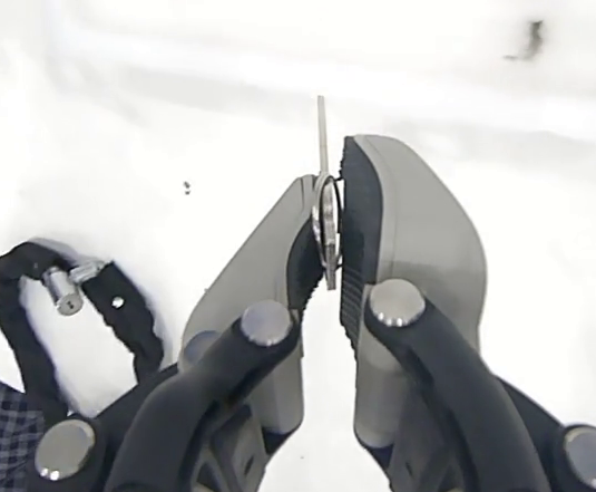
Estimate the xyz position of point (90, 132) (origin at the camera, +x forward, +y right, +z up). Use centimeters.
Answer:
(37.8, -14.7, 8.0)

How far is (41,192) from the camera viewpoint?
43.3 cm

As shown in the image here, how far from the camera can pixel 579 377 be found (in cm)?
28.8

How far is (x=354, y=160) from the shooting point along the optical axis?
0.359 feet

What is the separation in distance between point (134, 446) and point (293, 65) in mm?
206

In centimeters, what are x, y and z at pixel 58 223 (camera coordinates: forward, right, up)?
(44.1, -19.2, 1.9)

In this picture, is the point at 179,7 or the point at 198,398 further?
the point at 179,7

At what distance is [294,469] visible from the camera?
0.44m

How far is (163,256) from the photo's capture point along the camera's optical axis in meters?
0.40

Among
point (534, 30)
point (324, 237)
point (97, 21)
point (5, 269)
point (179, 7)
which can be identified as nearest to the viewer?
point (324, 237)

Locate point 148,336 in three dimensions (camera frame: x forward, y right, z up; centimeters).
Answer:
(42.3, -11.3, -6.6)

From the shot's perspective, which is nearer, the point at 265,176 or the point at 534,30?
the point at 534,30

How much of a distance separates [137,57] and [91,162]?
13.2 centimetres

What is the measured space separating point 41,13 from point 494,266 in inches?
12.95

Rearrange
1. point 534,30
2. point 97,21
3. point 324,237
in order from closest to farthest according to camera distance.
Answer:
1. point 324,237
2. point 534,30
3. point 97,21

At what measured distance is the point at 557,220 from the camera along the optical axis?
25.4cm

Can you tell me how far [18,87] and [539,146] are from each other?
36.1 centimetres

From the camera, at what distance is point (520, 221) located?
264 mm

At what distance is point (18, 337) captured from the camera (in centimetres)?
51.2

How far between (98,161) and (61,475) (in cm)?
34.7

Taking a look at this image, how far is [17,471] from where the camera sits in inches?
30.90

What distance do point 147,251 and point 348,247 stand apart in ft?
1.07

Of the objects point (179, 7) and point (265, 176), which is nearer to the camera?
point (179, 7)
